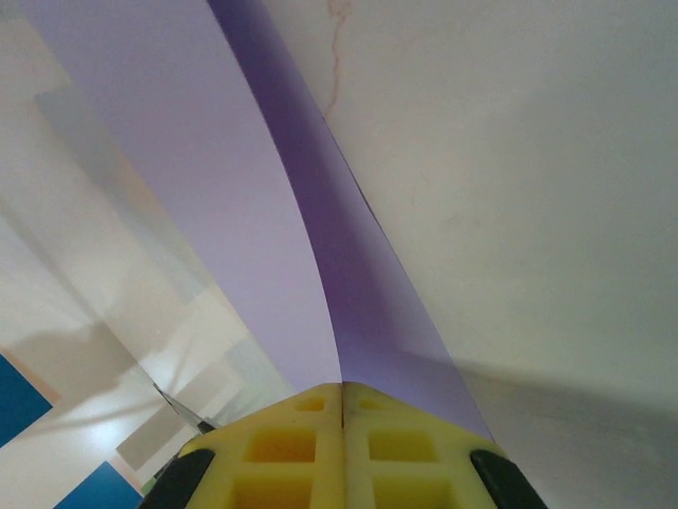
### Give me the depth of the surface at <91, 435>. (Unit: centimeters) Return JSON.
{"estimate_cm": 66.6}

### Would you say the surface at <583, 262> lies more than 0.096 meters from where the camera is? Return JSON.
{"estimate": false}

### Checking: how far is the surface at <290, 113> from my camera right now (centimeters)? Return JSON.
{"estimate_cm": 8.1}

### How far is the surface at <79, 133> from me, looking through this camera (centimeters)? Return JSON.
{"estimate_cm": 17.9}

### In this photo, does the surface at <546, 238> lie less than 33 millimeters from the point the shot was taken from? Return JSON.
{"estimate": false}

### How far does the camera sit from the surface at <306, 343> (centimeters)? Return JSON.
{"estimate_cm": 14.6}

